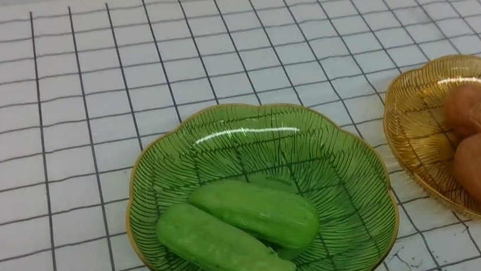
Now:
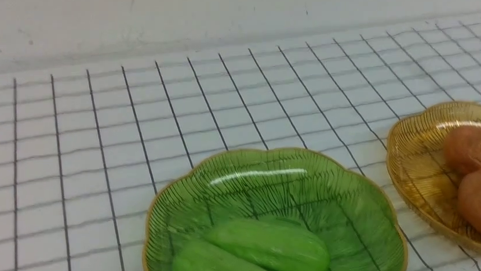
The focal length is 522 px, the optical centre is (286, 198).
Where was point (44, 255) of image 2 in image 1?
[24, 211]
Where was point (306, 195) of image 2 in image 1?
[298, 153]
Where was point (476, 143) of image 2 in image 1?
[477, 104]
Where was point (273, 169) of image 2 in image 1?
[265, 127]
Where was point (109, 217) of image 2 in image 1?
[92, 172]
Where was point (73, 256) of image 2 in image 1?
[55, 212]
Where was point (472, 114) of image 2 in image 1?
[475, 68]
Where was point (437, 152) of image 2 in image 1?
[437, 109]
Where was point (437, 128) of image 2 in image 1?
[439, 84]
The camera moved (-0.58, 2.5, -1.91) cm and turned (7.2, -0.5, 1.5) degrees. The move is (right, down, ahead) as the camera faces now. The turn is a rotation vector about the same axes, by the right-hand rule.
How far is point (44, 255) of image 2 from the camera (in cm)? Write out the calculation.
Same point in image 1: (24, 211)
Lens distortion: small
Corrected for the turn = (24, 211) rotated by (-7.2, 0.5, -1.5) degrees = (28, 284)
Shift in y = 284 - 255 = 29 px
Pixels from centre = 284 - 198 = 86 px
Depth = (focal length * move down - pixels from centre * move ahead) / shift = (522 * 2.5 - 86 * (-1.91)) / 29 = (1305 - (-164.26)) / 29 = 1469.26 / 29 = 50.7 cm
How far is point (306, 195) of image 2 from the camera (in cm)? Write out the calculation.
Same point in image 1: (298, 153)
Lens distortion: small
Corrected for the turn = (298, 153) rotated by (-7.2, 0.5, -1.5) degrees = (302, 218)
Shift in y = 218 - 195 = 23 px
Pixels from centre = 218 - 198 = 20 px
Depth = (focal length * move down - pixels from centre * move ahead) / shift = (522 * 2.5 - 20 * (-1.91)) / 23 = (1305 - (-38.2)) / 23 = 1343.2 / 23 = 58.4 cm
